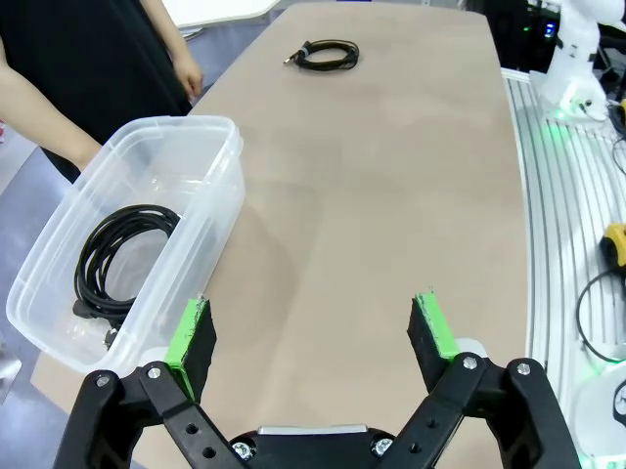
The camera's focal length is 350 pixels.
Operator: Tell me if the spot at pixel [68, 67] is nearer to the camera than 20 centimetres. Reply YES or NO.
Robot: NO
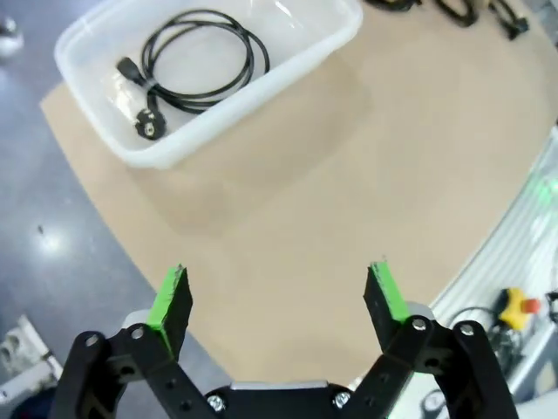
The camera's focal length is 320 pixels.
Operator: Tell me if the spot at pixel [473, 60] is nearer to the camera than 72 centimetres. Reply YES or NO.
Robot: YES
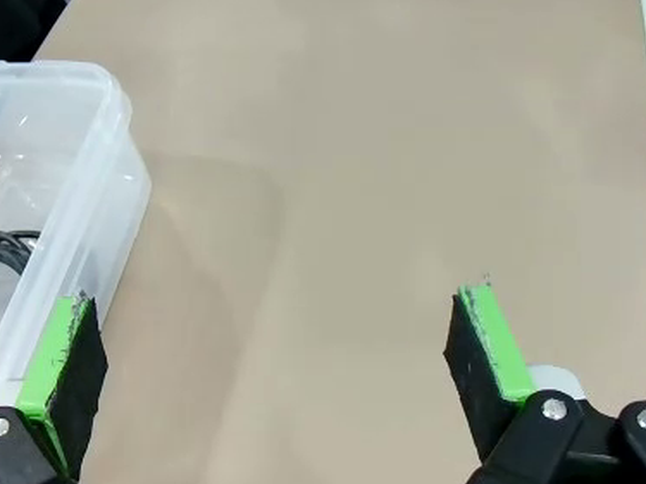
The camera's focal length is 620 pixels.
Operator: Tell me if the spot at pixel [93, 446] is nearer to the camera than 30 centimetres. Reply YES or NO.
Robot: NO
